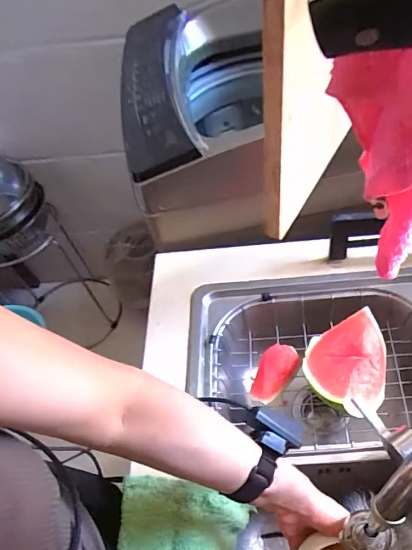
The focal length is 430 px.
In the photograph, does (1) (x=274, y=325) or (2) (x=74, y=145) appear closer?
(1) (x=274, y=325)

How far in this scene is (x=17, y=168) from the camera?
1.636 m

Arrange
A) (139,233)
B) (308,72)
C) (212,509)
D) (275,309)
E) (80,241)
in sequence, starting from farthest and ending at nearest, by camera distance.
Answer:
(80,241), (139,233), (275,309), (212,509), (308,72)

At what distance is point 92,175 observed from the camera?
165.2cm

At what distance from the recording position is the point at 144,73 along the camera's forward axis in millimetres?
978

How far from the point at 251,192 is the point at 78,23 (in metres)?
0.716

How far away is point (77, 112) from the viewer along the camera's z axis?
1472 millimetres

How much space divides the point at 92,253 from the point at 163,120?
3.890ft

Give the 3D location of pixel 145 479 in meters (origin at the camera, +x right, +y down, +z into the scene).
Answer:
(-0.085, 0.278, 0.559)

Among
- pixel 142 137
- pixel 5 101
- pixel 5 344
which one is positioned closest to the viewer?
pixel 5 344

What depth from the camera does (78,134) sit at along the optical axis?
1.529 m

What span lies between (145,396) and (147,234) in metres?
1.276

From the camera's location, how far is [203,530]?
1.640 feet

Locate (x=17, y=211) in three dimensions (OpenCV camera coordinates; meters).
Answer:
(-0.530, -0.161, 1.423)

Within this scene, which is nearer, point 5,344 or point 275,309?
point 5,344

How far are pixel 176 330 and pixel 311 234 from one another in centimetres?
31.2

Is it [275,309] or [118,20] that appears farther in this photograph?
[118,20]

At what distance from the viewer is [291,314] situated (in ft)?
2.439

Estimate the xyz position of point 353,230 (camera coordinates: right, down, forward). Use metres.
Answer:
(0.270, -0.077, 0.792)

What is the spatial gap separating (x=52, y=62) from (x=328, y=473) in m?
1.265

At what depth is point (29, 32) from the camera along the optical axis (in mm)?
1290

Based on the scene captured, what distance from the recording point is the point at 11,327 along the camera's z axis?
291 millimetres

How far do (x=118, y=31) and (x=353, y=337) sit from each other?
98.4 cm
